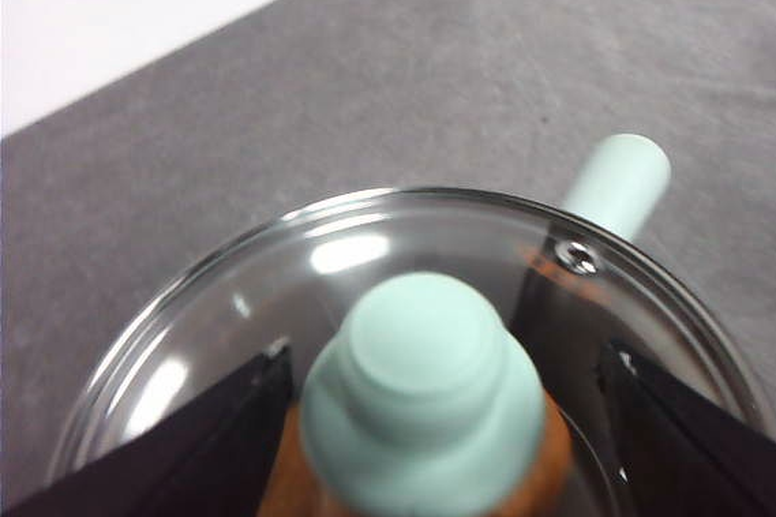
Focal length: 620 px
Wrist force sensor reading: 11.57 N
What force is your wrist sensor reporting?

11.57 N

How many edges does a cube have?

A cube has twelve edges.

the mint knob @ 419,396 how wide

about 4.5 cm

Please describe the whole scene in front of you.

A round, clear glass lid with a shiny metal rim and a mint-green knob fills the lower part of the view, with dark gripper fingers on both sides of the knob. Something orange-brown shows near the knob, and a mint-green handle sticks out beyond the rim at the upper right. The surface around it is grey, with a white area in the top left corner.

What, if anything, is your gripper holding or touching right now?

The dark gripper fingers are on either side of a rounded knob on a glass lid, though it isn't clear whether they are touching it.

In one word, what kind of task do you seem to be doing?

Cooking

